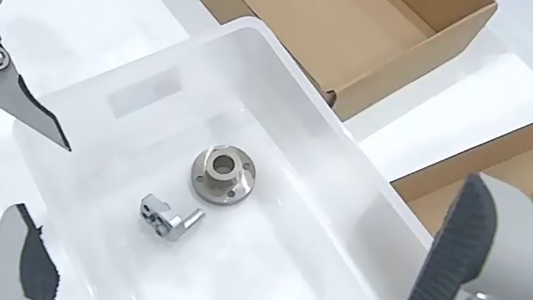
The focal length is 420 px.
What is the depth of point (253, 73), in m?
0.37
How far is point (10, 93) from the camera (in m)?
0.19
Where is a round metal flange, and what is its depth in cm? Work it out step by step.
Position in the image: (223, 176)
Edges: (191, 175), (255, 175)
Size in pixels = 255 - 191 = 64 px
Physical size ≈ 5.5 cm
Depth = focal length · physical size / size in pixels = 420 · 5.5 / 64 = 36.1 cm
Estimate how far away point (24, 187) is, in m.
0.36
